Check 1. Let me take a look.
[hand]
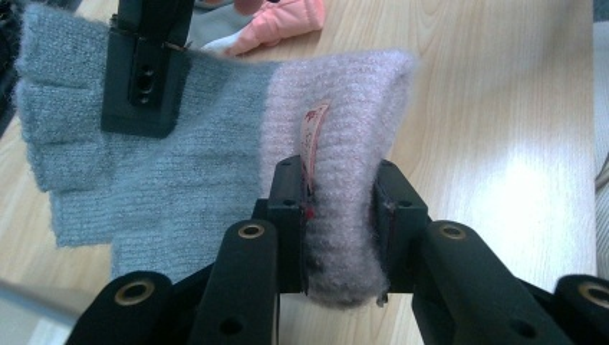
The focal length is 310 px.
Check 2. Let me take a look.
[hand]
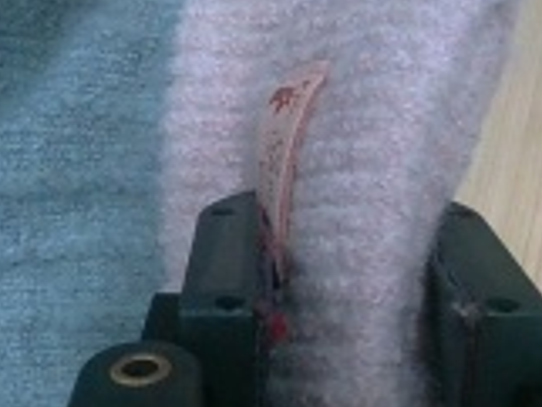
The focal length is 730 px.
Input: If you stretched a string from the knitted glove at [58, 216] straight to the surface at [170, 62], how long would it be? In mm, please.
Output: 33
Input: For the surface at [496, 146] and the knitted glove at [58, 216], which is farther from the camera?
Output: surface at [496, 146]
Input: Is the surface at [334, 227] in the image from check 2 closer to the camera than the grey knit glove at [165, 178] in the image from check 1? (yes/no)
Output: Yes.
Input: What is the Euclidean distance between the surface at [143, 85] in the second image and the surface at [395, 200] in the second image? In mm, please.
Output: 61
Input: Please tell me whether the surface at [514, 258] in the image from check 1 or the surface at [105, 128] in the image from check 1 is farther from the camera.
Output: surface at [514, 258] in the image from check 1
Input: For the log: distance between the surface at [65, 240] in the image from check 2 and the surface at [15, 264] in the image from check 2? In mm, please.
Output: 9
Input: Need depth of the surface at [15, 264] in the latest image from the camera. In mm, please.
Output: 119
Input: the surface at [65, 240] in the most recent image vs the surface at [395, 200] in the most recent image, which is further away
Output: surface at [65, 240] in the most recent image
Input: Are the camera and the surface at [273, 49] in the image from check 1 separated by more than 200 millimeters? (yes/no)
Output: Yes.
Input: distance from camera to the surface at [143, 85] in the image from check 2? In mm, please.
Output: 130
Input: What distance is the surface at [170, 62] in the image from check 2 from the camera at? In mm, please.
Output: 129
